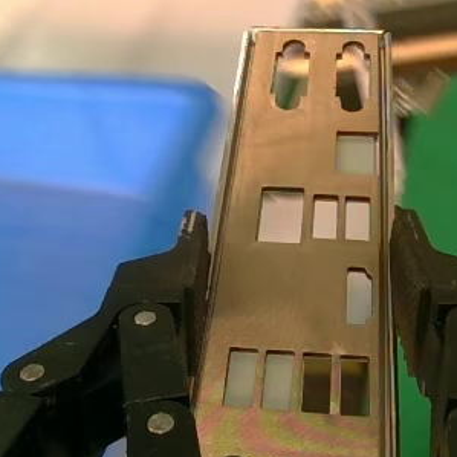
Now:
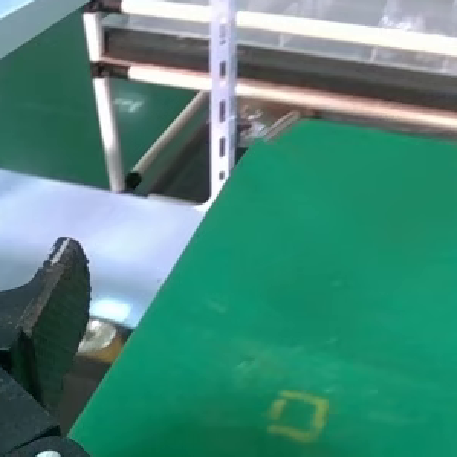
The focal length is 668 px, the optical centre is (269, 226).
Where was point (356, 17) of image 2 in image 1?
out of view
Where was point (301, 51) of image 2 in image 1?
[419, 0]
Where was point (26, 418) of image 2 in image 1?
on the gripper
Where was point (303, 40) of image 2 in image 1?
out of view
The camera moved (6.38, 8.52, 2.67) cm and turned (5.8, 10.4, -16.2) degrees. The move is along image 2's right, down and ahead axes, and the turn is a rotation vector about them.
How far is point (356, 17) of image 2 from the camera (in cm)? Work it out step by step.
Same point in image 1: out of view, so can't triangulate
Depth ≈ 104.7 cm
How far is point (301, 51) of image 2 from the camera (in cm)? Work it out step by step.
Same point in image 1: (419, 0)
Lens distortion: small
Without the rotation = (419, 0) rotated by (-5.8, -10.4, 16.2) degrees = (339, 109)
Parallax in y = 109 - 51 = 58 px
Pixels from centre = 109 - 226 = -117 px
Depth = (focal length * move down - pixels from centre * move ahead) / parallax = (668 * 8.52 - (-117) * 2.67) / 58 = (5691.36 - (-312.39)) / 58 = 6003.75 / 58 = 103.5 cm
